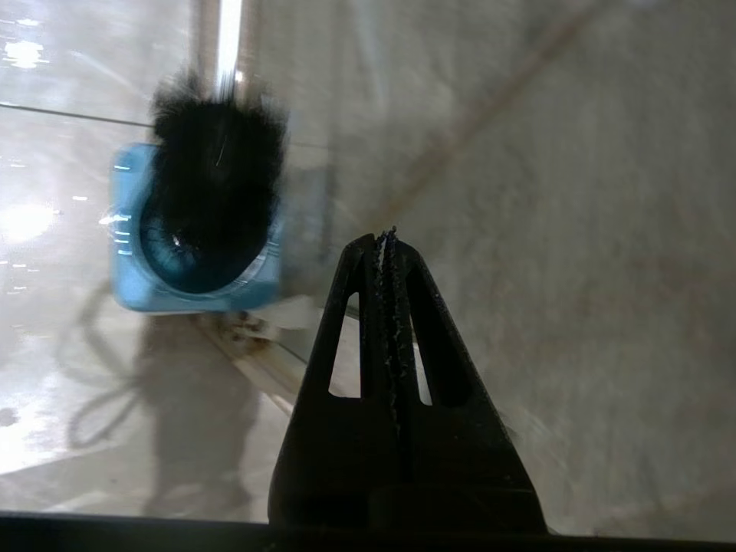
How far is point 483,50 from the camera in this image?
564mm

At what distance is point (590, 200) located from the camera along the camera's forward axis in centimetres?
65.3

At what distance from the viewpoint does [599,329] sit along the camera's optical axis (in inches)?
26.79

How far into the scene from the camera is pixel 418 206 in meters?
0.541

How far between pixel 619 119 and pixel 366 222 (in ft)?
1.270

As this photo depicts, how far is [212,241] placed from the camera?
0.299 meters

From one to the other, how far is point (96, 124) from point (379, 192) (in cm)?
27.3

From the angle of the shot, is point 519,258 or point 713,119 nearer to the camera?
point 519,258

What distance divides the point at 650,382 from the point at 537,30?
0.502 m

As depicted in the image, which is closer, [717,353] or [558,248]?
[558,248]

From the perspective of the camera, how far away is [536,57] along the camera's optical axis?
23.55 inches

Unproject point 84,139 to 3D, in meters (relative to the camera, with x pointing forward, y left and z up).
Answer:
(0.407, 0.244, 0.117)

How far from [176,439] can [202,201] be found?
282mm

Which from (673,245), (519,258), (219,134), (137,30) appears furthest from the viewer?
(673,245)

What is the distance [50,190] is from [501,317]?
489 mm

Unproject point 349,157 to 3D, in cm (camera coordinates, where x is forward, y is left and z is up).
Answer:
(50.5, 2.1, 12.0)

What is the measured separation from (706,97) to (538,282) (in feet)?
1.285

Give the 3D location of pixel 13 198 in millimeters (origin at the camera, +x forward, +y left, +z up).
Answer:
(386, 294, 65)

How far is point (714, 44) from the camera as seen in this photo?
0.740 metres

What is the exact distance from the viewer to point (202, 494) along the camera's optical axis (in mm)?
482

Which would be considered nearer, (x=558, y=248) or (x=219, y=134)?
(x=219, y=134)

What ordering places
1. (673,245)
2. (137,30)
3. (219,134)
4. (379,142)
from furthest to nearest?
(673,245)
(379,142)
(137,30)
(219,134)

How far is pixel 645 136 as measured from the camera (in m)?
0.688
